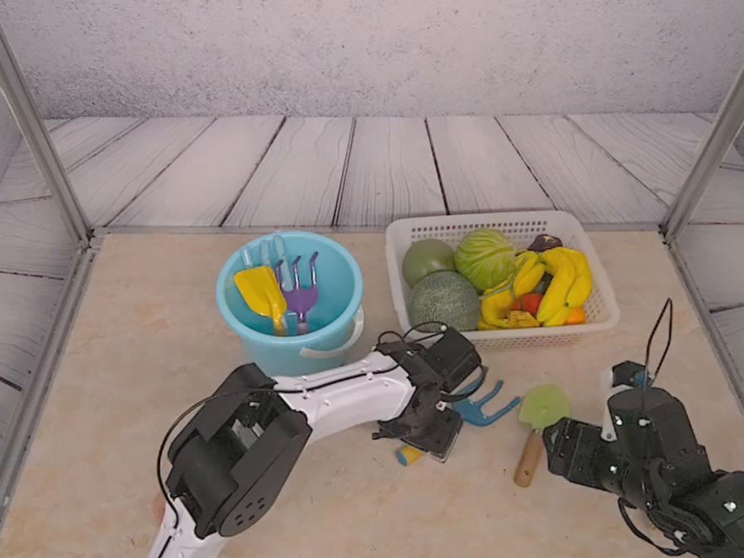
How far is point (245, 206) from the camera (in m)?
1.237
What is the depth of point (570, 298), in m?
0.975
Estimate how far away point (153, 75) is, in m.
1.024
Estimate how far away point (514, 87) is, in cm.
103.3
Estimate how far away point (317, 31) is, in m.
0.967
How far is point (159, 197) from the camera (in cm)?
121.5
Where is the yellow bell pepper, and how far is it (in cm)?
(496, 305), 104.7 cm
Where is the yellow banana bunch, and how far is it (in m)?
(570, 286), 0.988 m
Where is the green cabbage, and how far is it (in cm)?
(486, 257), 100.7 cm
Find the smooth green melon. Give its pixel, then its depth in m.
(427, 254), 1.092 m
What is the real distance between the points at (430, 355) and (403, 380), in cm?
11.5
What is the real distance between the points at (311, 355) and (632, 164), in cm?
72.8
